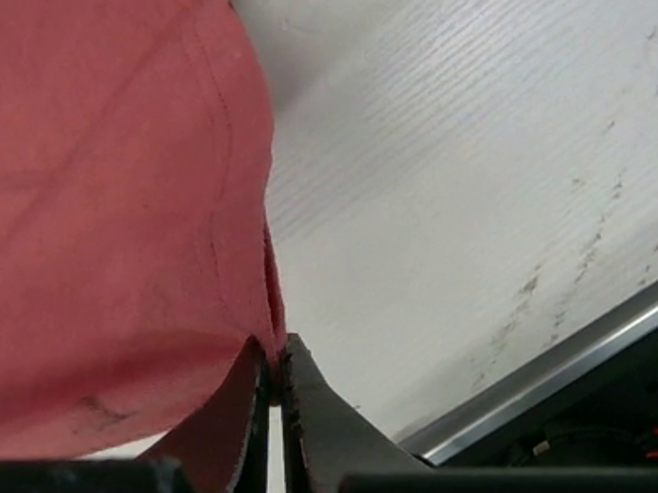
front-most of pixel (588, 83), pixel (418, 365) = pixel (588, 83)
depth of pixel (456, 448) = 29.4 cm
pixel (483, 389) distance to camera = 28.6 cm
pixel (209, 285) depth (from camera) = 25.1 cm
